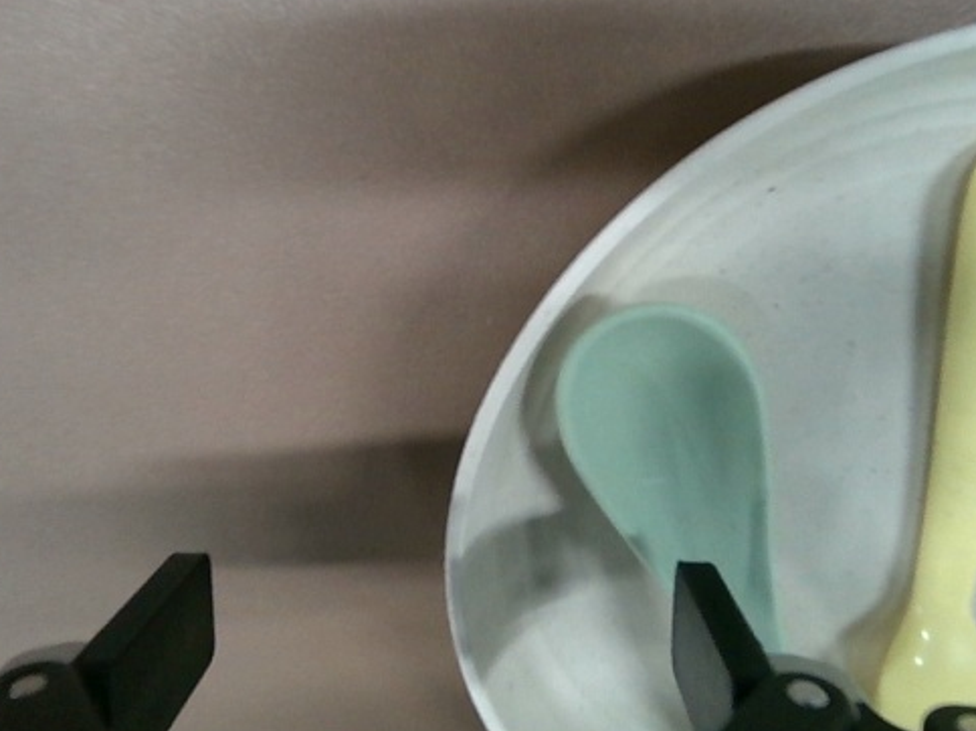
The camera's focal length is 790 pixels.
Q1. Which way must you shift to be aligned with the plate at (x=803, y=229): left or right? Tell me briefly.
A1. The plate at (x=803, y=229) is positioned to the gripper's right.

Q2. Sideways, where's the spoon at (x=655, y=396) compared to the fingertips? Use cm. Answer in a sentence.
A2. The lateral move that lines the hand up with the spoon at (x=655, y=396) is 4.1cm to the right.

